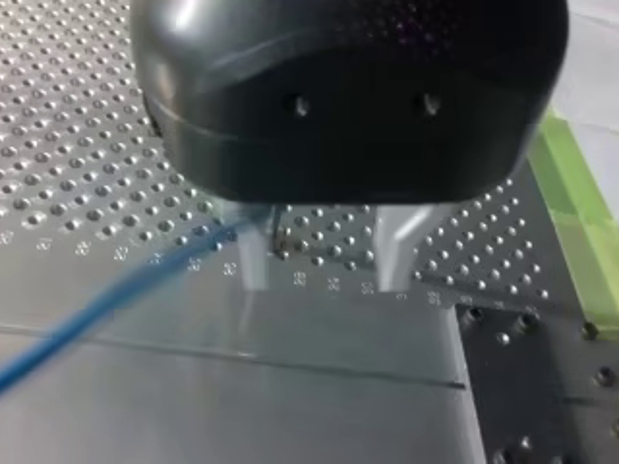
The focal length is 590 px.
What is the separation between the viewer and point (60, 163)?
352 millimetres

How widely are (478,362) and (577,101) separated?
0.32 metres

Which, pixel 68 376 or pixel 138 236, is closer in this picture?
pixel 68 376

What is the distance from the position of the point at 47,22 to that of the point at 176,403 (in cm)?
33.1

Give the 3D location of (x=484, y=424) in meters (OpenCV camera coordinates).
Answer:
(0.085, 0.094, 0.290)

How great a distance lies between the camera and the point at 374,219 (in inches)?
14.89

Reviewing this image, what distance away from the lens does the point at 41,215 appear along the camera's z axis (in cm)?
32.3

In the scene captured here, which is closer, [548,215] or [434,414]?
[434,414]

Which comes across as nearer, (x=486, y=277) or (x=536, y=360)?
(x=536, y=360)

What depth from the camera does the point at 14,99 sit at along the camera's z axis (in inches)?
15.04

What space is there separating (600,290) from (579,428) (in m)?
0.11

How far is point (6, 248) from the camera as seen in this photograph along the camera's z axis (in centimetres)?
30.3

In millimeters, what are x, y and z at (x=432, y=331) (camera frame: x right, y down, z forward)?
(68, 55, 327)

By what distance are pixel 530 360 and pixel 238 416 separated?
16.3cm

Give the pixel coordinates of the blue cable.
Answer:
(60, 339)

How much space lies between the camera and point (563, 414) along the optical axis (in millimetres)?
306

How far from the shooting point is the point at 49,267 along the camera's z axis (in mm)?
301

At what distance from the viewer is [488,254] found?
1.247 feet
